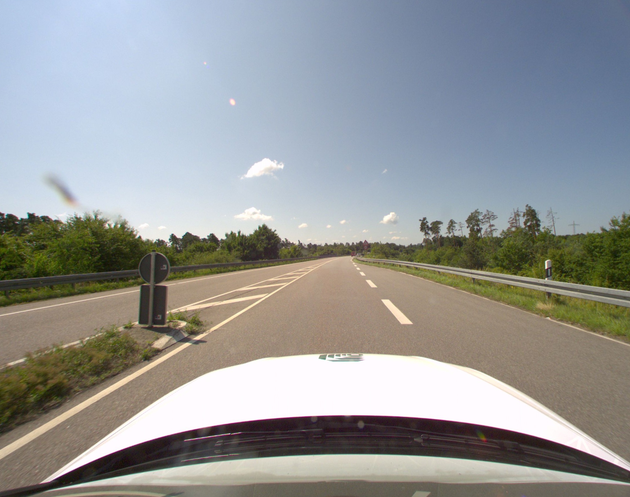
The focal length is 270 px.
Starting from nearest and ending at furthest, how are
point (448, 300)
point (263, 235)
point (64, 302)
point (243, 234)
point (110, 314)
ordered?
point (110, 314)
point (448, 300)
point (64, 302)
point (243, 234)
point (263, 235)

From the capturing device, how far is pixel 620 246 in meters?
22.3

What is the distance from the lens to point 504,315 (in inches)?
239

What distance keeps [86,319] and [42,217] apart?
4213 inches

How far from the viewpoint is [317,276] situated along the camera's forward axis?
1761 centimetres

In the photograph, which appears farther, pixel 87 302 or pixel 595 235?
pixel 595 235

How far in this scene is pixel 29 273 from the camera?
12.5 m

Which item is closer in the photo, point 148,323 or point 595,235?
point 148,323

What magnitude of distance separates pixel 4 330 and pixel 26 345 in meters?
1.80

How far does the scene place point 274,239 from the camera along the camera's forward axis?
149ft

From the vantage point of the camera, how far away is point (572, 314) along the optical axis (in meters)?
5.36

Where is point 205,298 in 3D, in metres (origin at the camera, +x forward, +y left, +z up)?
(9.48, 3.64, -1.68)

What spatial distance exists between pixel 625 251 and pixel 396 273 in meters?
21.8

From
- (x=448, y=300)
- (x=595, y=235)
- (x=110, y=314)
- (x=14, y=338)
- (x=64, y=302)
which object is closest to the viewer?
(x=14, y=338)

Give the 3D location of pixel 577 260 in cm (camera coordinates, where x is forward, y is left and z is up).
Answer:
(2572, -2701, -122)

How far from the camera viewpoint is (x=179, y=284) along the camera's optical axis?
546 inches

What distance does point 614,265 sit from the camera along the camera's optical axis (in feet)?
74.2

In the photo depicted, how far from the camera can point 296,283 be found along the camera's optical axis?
45.0ft

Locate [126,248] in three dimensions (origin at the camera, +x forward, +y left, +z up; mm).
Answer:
(18340, 11875, 14)

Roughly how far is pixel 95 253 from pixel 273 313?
14522mm

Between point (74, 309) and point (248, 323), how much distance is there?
5.50 m

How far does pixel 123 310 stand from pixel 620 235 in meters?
36.1
